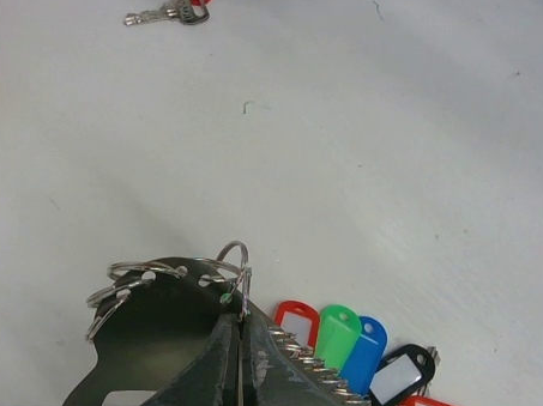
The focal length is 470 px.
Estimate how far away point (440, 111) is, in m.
0.307
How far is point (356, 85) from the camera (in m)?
0.299
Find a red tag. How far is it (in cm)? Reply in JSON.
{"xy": [297, 319], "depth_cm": 23.8}
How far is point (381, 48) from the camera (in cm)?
31.5
